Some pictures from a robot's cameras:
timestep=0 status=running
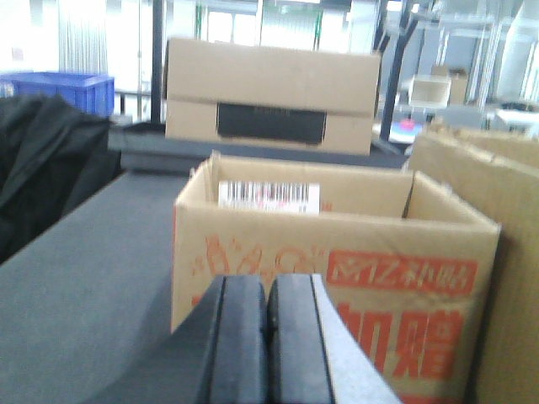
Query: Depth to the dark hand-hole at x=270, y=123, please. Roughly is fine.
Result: About 94 centimetres.
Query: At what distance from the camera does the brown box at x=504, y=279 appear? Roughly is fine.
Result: Roughly 27 centimetres.
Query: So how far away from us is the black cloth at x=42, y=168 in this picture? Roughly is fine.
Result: The camera is 88 centimetres from the black cloth at x=42, y=168.
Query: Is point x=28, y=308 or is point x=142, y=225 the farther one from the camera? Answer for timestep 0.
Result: Point x=142, y=225 is deeper.
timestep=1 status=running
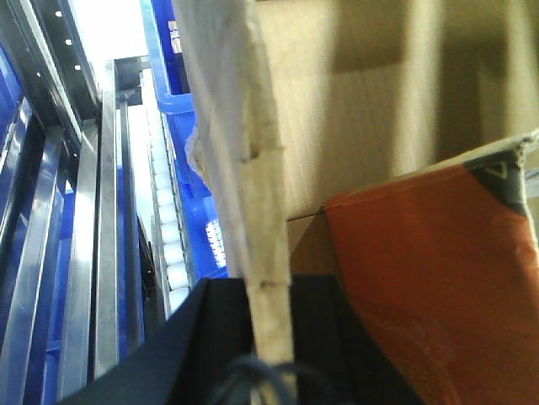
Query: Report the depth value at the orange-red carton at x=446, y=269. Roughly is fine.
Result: It's about 17 centimetres away.
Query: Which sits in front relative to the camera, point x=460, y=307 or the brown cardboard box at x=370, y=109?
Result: Point x=460, y=307, by the look of it.
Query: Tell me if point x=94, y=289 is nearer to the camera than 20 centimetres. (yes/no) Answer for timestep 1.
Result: No
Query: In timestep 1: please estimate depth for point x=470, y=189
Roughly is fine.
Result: 14 centimetres, roughly.
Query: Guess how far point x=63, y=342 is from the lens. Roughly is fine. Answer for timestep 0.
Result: It's about 37 centimetres away.
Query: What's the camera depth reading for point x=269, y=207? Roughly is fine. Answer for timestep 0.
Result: It's about 38 centimetres away.
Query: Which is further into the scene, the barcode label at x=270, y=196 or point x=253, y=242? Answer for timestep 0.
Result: The barcode label at x=270, y=196 is the more distant one.
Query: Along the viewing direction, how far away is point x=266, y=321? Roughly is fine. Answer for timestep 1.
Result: The camera is 8 centimetres from point x=266, y=321.
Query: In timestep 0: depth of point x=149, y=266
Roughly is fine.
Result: Around 51 centimetres.
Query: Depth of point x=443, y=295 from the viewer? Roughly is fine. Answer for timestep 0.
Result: It's about 27 centimetres away.
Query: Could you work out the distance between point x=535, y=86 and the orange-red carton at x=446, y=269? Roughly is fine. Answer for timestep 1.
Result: I get 21 centimetres.
